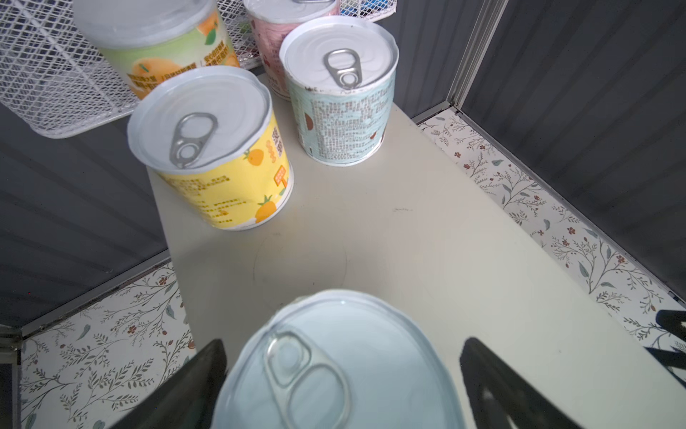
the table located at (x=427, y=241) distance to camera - 16.1 cm
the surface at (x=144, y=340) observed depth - 45.8 cm
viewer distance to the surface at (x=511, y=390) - 6.8 cm
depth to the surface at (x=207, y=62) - 15.2 cm
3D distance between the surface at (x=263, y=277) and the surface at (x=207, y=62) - 13.2 cm
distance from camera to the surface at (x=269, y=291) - 14.9 cm
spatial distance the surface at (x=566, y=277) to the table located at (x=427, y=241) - 8.5 cm
